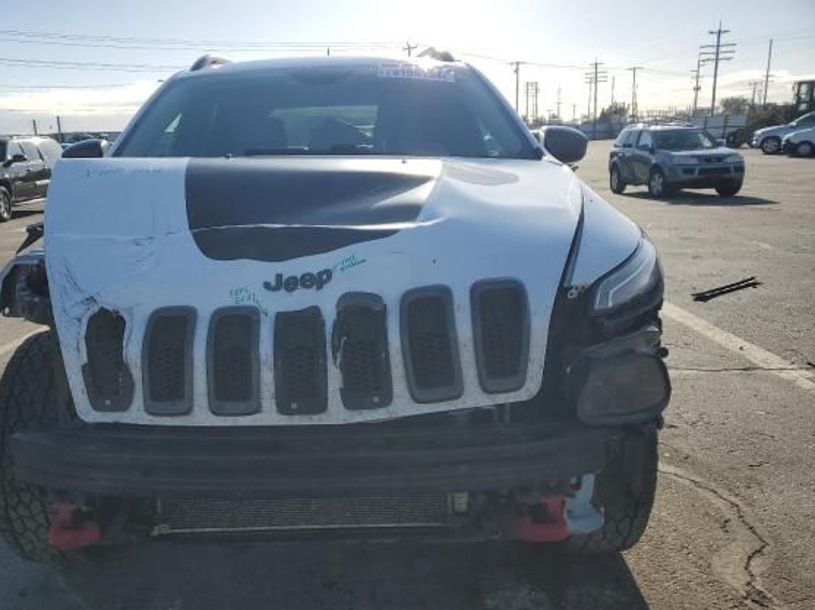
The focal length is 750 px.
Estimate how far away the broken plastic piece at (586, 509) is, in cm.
222.7
